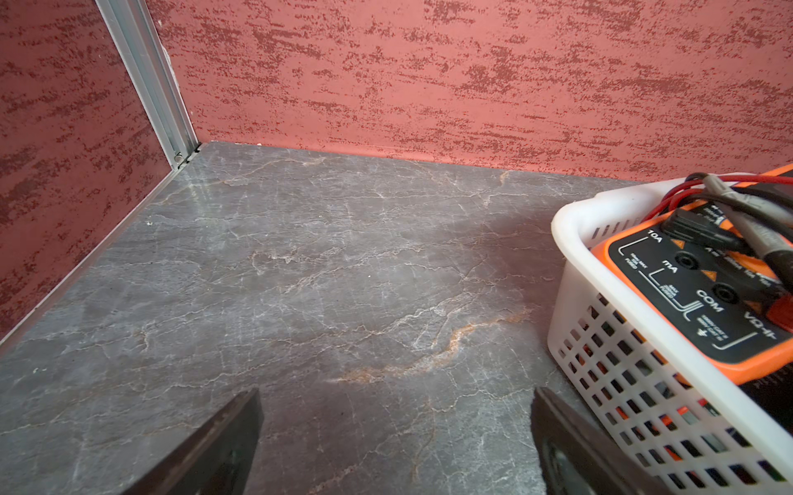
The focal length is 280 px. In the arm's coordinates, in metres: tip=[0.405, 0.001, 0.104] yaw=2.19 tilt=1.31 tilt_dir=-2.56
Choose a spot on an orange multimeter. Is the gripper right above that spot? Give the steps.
Orange multimeter: at (717, 293)
Spot straight below the gripper: (375, 471)
Gap right in the picture ≈ 0.151 m
Gap up in the picture ≈ 0.045 m
Picture right, in the arm's axes = (cos(yaw), sin(yaw)) = (cos(2.19), sin(2.19)) = (-0.580, 0.814)
Picture up, in the arm's axes = (-sin(yaw), cos(yaw)) = (-0.814, -0.580)
Move = gap right * picture right + gap up * picture up = 0.151 * (-0.580, 0.814) + 0.045 * (-0.814, -0.580) = (-0.124, 0.097) m
Target = tip + move = (0.405, 0.001) + (-0.124, 0.097) = (0.281, 0.098) m
Length of the move = sqrt((-0.124)^2 + 0.097^2) = 0.157 m
Lined up (within 0.02 m)? 0.157 >= 0.02, so no
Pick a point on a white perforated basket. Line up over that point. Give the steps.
White perforated basket: at (703, 439)
Spot straight below the gripper: (375, 471)
Gap right in the picture ≈ 0.134 m
Gap up in the picture ≈ -0.002 m
Picture right, in the arm's axes = (cos(yaw), sin(yaw)) = (cos(2.19), sin(2.19)) = (-0.580, 0.814)
Picture up, in the arm's axes = (-sin(yaw), cos(yaw)) = (-0.814, -0.580)
Move = gap right * picture right + gap up * picture up = 0.134 * (-0.580, 0.814) + (-0.002) * (-0.814, -0.580) = (-0.076, 0.110) m
Target = tip + move = (0.405, 0.001) + (-0.076, 0.110) = (0.329, 0.111) m
Length of the move = sqrt((-0.076)^2 + 0.110^2) = 0.134 m
Lined up before the move (within 0.02 m)? 0.134 >= 0.02, so no
